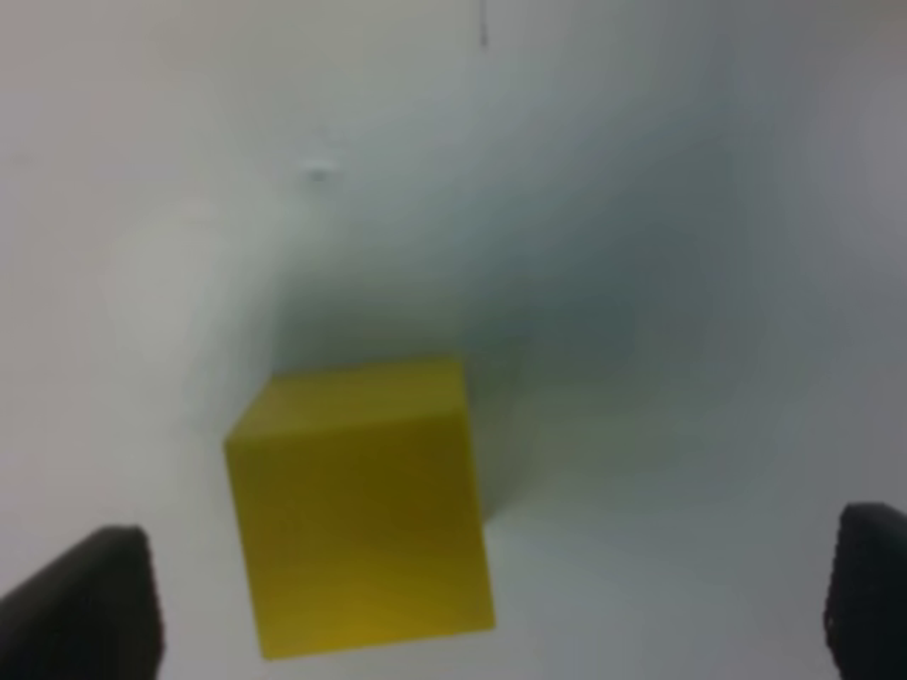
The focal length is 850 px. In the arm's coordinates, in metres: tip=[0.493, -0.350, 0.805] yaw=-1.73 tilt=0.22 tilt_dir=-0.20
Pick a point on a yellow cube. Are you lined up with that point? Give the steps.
Yellow cube: at (360, 503)
Where the gripper would land: (476, 506)
Error right in the image ≈ -0.019 m
Error up in the image ≈ 0.000 m
Image right, in the arm's axes = (cos(yaw), sin(yaw)) = (cos(-1.73), sin(-1.73)) = (-0.159, -0.987)
Image up, in the arm's axes = (-sin(yaw), cos(yaw)) = (0.987, -0.159)
Move = error right × image right + error up × image up = -0.019 × (-0.159, -0.987) + 0.000 × (0.987, -0.159) = (0.003, 0.019) m
New position = tip + move = (0.493, -0.350) + (0.003, 0.019) = (0.496, -0.331) m
Length of the move = √(0.003² + 0.019²) = 0.019 m
Lined up (within 0.02 m)? 0.019 < 0.02, so yes
